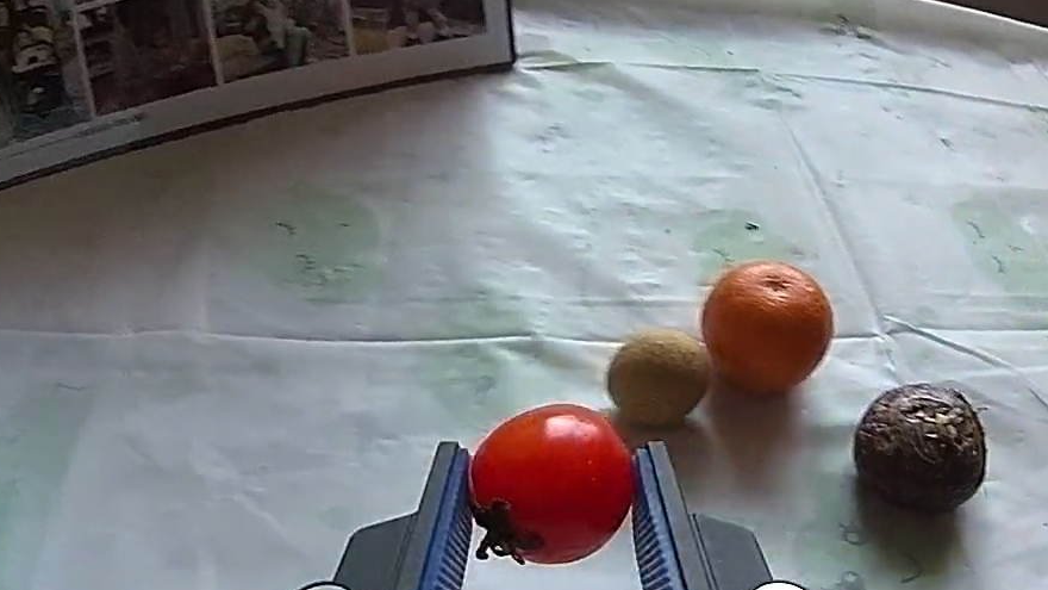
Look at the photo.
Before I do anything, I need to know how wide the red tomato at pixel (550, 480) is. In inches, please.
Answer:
1.0 inches.
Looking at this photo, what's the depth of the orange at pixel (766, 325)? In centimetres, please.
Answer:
19.5 centimetres.
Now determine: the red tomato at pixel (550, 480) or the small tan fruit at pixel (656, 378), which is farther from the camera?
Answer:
The small tan fruit.
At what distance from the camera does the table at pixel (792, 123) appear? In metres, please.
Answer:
0.328 metres.
